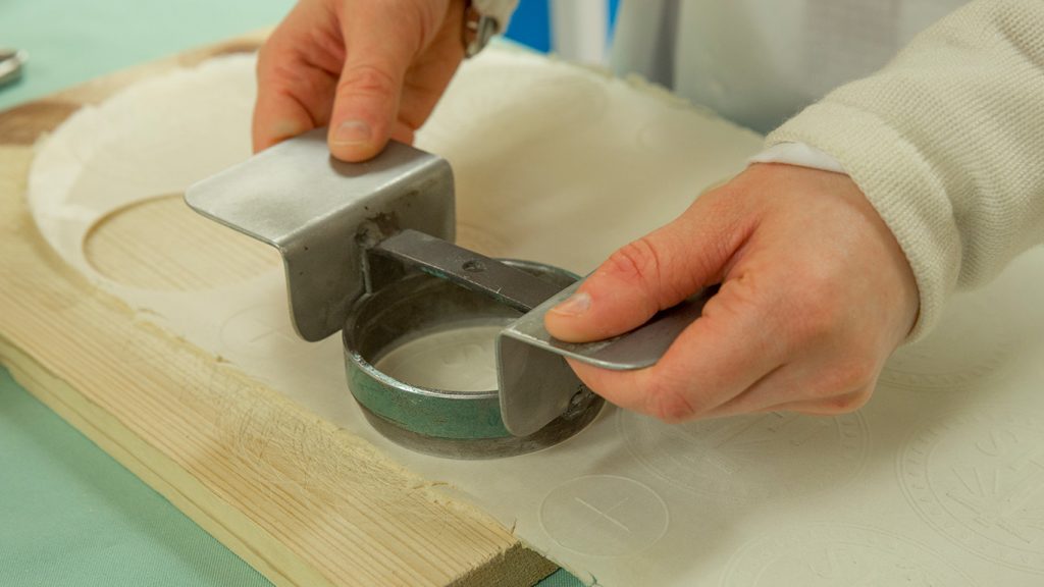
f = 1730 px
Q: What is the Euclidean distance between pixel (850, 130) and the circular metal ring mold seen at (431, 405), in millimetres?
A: 140 mm.
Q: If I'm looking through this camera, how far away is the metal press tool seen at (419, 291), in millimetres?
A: 565 mm.
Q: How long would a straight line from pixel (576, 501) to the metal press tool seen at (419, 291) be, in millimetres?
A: 105 mm.
